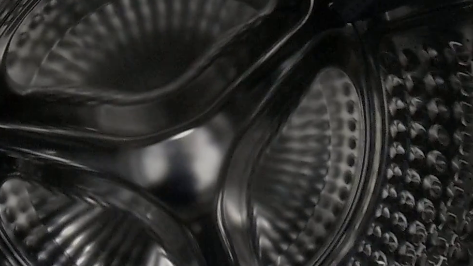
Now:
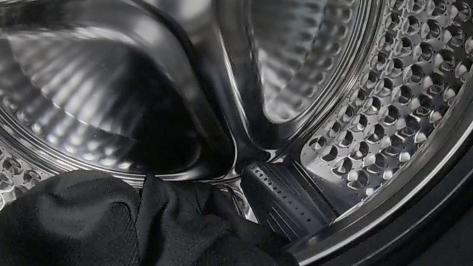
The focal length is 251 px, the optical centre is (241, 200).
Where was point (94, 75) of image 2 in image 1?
[103, 239]
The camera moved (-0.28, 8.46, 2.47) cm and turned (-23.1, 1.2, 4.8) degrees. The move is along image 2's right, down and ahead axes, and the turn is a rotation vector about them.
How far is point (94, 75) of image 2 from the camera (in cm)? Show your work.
Match in image 1: (103, 239)
Lens distortion: too large to triangulate
Depth by eye ≈ 22.2 cm
